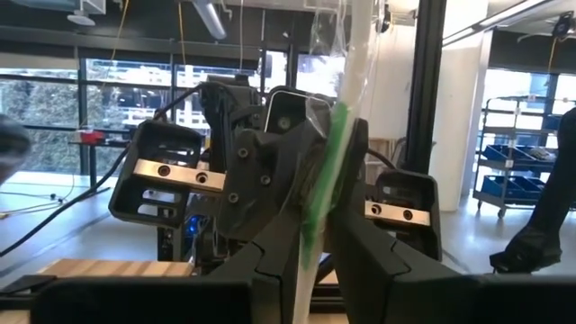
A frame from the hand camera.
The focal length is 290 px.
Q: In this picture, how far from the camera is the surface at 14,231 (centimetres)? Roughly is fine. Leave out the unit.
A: 281
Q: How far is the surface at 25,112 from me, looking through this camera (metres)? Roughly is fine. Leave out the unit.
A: 3.97
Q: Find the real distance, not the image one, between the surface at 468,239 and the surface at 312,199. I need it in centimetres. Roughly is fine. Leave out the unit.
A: 352
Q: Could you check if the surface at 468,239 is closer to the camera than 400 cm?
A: yep
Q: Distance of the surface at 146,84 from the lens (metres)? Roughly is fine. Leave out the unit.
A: 3.95
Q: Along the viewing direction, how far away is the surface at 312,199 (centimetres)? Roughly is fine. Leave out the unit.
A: 10
